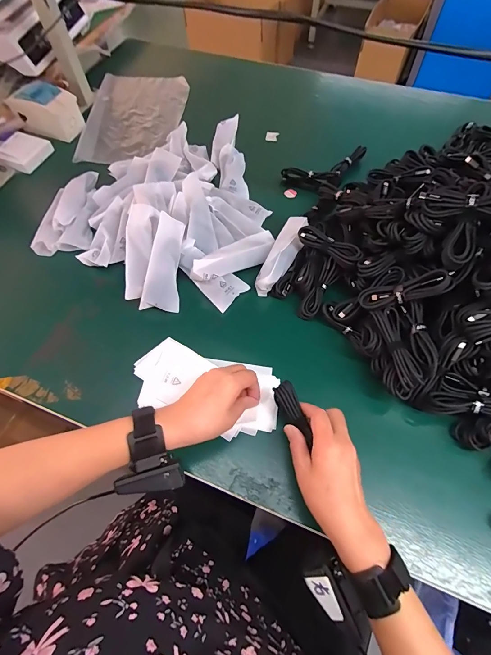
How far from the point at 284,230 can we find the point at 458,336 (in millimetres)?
308

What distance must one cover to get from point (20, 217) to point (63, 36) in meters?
0.394

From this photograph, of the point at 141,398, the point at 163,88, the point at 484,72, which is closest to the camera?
the point at 141,398

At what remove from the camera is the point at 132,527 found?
445 millimetres

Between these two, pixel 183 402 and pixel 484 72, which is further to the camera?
pixel 484 72

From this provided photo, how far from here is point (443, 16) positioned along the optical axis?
1526mm

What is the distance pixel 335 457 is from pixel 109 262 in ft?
1.489

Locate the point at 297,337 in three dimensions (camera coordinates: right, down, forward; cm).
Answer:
(8.2, 1.6, 51.0)

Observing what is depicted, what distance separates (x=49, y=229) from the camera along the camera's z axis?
0.564 metres

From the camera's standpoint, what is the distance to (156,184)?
588 millimetres

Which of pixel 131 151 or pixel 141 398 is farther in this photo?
pixel 131 151

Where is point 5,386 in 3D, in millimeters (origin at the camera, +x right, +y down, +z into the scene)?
(-343, 84, 458)

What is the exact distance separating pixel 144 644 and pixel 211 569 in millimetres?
185

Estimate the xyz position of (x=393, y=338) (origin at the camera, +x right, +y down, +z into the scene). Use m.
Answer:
(0.190, 0.014, 0.412)

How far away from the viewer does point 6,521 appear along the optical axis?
28.3cm

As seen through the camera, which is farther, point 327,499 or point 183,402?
point 183,402

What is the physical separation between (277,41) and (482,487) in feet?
8.567

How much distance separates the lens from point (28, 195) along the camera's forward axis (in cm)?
68.6

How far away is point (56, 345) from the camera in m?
0.497

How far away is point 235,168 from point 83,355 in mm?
456

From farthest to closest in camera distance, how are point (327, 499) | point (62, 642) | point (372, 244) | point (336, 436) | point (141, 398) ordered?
point (372, 244) → point (141, 398) → point (336, 436) → point (327, 499) → point (62, 642)

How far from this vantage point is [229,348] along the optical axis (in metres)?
0.522

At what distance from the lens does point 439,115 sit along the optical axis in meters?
0.741
